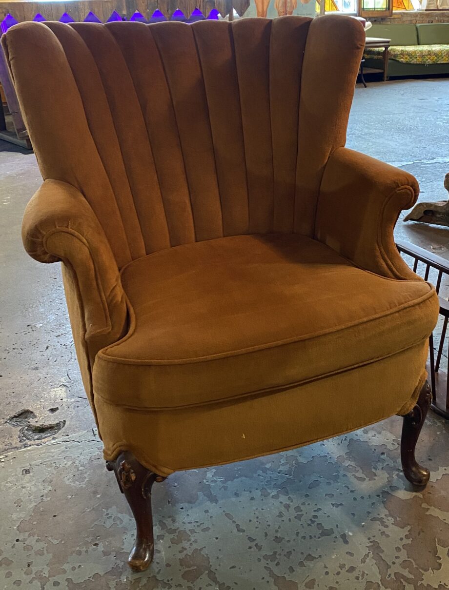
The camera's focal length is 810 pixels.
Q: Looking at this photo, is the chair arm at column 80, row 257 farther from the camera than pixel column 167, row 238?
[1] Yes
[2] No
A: 2
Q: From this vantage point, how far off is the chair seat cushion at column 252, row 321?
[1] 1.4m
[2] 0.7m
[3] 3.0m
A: 1
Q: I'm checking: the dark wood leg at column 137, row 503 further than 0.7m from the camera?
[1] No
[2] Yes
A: 2
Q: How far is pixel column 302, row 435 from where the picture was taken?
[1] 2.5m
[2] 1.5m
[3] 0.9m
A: 2
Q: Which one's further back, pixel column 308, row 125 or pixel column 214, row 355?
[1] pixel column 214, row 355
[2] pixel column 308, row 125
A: 2
